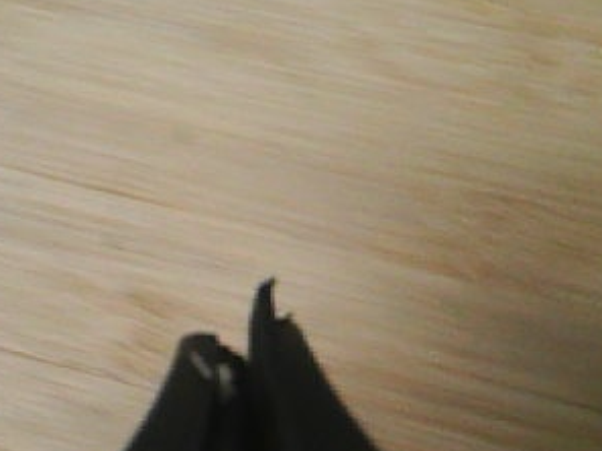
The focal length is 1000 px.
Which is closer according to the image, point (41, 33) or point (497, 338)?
point (497, 338)

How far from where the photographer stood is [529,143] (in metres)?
0.252

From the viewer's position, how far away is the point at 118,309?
9.90 inches

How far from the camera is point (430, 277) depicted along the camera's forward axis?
0.248 metres

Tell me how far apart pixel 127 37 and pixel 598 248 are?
0.430 ft

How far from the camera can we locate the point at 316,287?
25.0 centimetres

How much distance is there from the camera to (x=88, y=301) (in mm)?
252

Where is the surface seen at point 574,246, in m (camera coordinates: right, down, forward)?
(0.065, 0.005, 0.248)

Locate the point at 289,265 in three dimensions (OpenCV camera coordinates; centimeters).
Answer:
(-0.3, 1.0, 25.1)

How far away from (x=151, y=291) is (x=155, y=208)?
0.070 feet

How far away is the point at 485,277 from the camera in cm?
24.8

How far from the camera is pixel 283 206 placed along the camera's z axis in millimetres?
254

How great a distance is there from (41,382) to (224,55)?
0.314 feet

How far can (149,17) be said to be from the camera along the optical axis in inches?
10.41

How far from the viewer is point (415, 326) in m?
0.246

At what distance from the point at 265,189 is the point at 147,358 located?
51mm

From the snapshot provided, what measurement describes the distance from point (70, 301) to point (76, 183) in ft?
0.100

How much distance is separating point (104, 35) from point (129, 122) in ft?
0.085

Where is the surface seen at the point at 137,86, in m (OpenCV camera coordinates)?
(-0.043, -0.037, 0.262)
